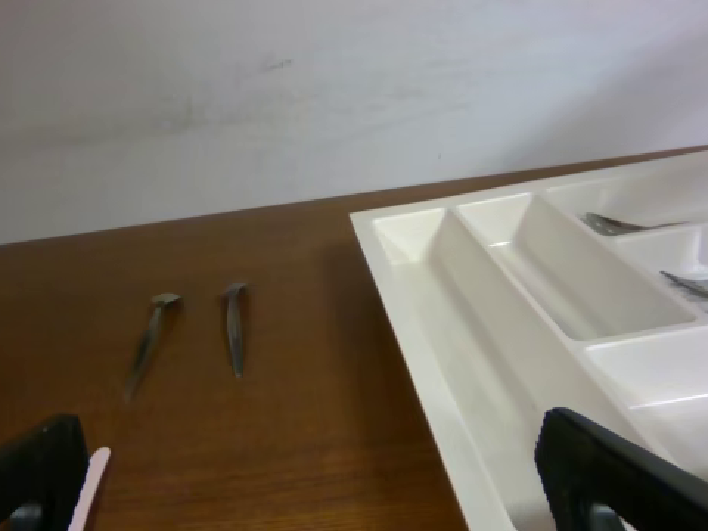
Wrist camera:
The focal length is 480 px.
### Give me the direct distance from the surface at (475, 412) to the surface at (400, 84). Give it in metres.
0.402 meters.

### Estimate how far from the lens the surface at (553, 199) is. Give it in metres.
0.457 meters.

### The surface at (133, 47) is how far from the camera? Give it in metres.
0.525 meters.

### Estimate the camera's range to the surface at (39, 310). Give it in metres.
0.465 meters.

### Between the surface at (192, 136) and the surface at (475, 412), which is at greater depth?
The surface at (192, 136).

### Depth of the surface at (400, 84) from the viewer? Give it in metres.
0.572 meters.

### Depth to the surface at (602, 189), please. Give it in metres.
0.467 meters.

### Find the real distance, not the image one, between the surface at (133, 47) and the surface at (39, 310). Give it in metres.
0.309 meters.

